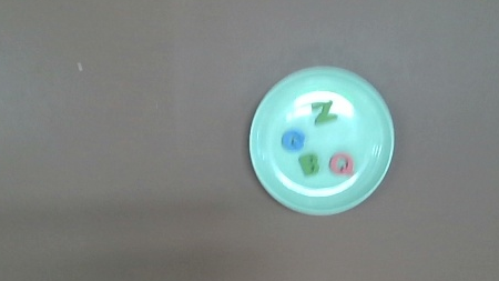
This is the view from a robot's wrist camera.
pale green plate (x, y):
[323, 139]
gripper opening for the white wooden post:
white wooden post not visible
